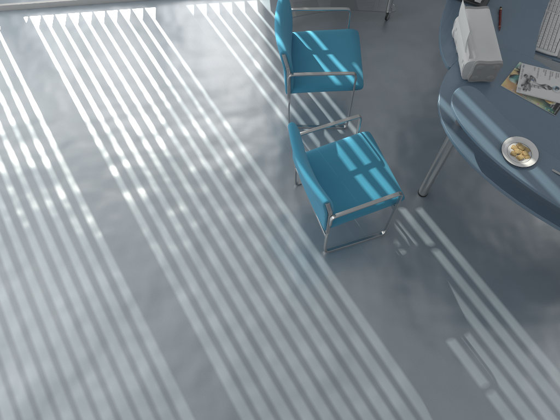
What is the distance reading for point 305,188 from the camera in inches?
105

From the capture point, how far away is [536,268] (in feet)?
9.38

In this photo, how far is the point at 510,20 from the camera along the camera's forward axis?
2679mm

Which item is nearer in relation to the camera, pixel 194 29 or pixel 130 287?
pixel 130 287

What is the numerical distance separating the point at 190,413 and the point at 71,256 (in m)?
1.18

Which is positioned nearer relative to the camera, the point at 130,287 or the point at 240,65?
the point at 130,287

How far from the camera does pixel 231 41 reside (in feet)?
12.0

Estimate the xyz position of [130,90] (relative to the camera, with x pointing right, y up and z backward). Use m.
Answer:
(-1.07, 0.86, -3.47)

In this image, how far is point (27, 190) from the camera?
314 centimetres

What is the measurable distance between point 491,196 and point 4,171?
3.17 meters

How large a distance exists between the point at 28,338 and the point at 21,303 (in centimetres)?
22

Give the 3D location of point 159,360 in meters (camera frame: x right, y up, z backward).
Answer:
(-0.66, -0.83, -2.67)

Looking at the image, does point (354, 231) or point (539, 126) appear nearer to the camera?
point (539, 126)

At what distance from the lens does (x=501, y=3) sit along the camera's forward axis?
2734 mm

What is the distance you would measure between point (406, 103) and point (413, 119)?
0.14 meters

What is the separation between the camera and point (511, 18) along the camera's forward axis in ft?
8.81

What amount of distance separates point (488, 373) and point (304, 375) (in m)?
0.99

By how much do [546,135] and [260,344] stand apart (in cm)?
182

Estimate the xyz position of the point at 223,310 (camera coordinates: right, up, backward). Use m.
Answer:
(-0.32, -0.58, -2.78)

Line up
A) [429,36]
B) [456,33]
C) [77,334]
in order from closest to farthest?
[456,33]
[77,334]
[429,36]

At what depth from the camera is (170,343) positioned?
2.71 meters

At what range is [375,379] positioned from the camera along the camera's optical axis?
2.61 m

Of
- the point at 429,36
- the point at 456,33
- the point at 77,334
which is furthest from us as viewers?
the point at 429,36
